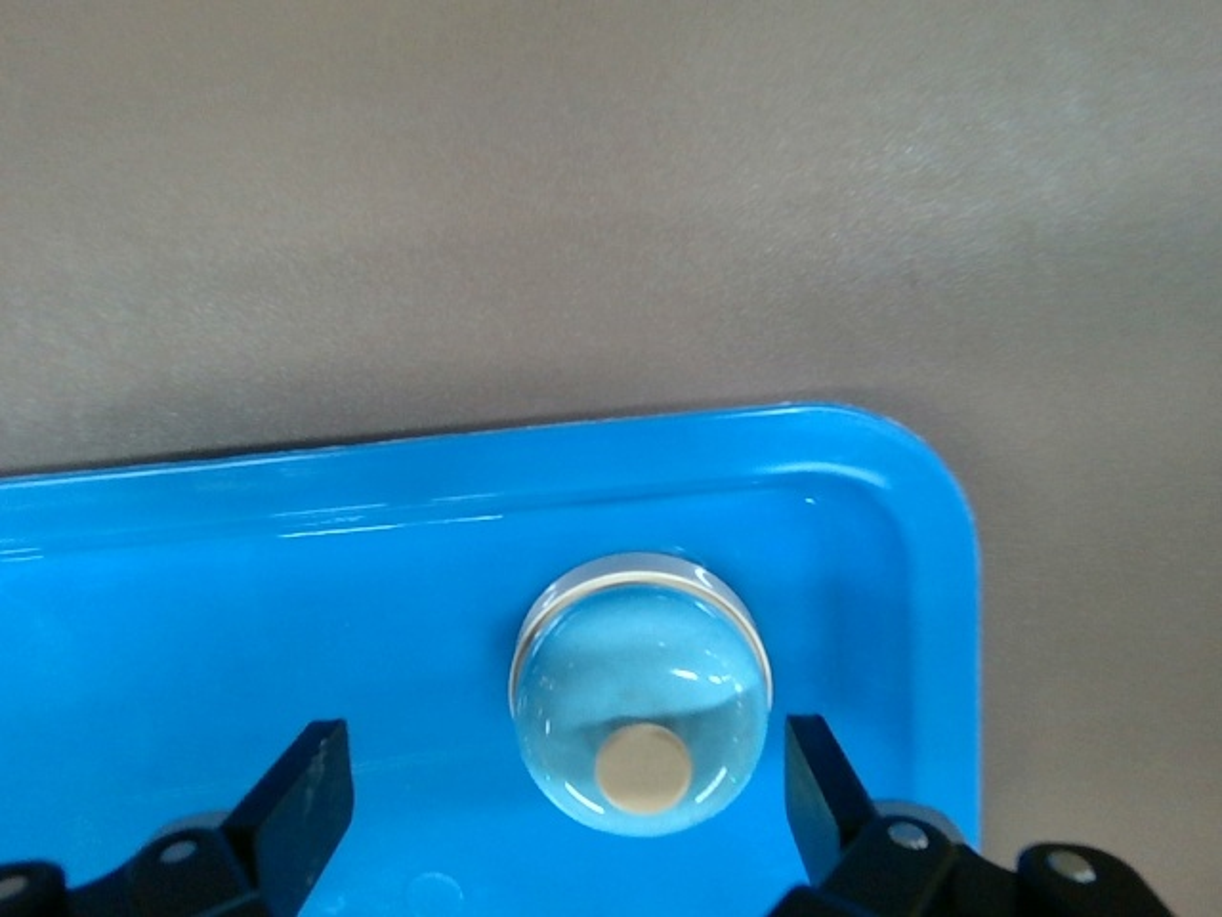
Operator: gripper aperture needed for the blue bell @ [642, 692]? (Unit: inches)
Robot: 2.3 in.
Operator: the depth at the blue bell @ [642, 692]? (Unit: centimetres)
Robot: 15.3 cm.
